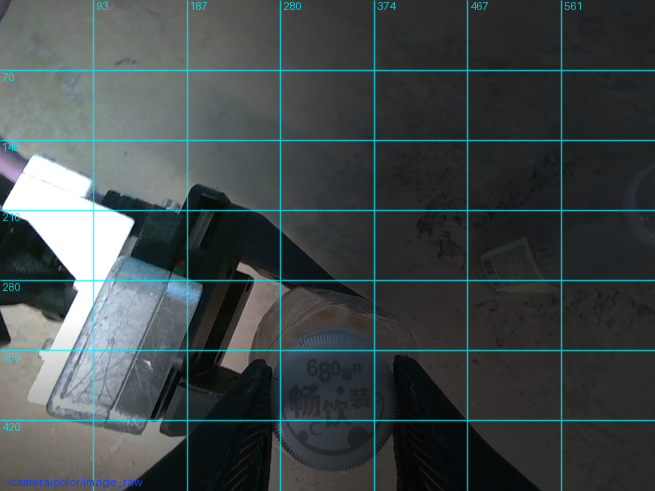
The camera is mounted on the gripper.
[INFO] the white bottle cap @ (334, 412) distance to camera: 9 centimeters
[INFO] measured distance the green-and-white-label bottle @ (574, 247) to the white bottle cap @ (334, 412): 17 centimeters
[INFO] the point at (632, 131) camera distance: 37 centimeters
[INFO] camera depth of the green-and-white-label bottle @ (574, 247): 20 centimeters
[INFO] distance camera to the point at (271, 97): 38 centimeters
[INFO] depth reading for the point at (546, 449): 32 centimeters
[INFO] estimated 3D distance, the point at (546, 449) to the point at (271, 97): 39 centimeters
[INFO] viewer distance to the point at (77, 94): 39 centimeters
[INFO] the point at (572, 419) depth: 33 centimeters
